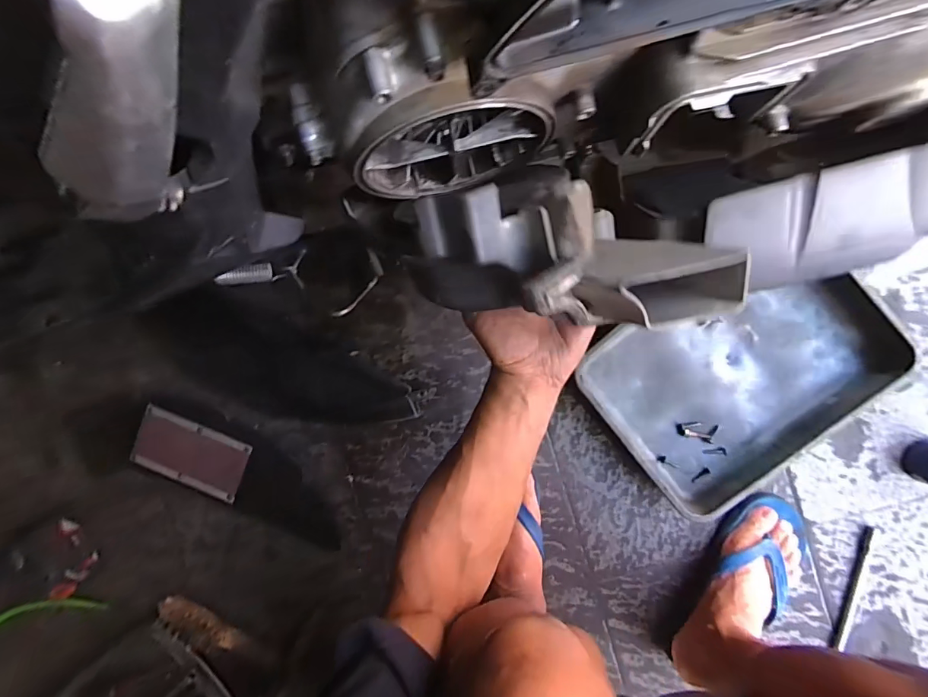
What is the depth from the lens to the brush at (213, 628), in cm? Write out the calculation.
Edge pixels: (165, 597), (268, 664)
Physical size across the view ≈ 18.3 cm
Size in pixels = √((268 − 165)² + (664 − 597)²) = 123 px
Focal length ≈ 450 px
Distance = focal length × physical size ÷ size in pixels = 450 × 18.3 ÷ 123 = 67.0 cm
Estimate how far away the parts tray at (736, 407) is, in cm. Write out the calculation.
Edge pixels: (628, 452), (856, 278)
Physical size across the view ≈ 38.5 cm
Size in pixels = √((856 − 628)² + (452 − 278)²) = 287 px
Distance = focal length × physical size ÷ size in pixels = 450 × 38.5 ÷ 287 = 60.4 cm
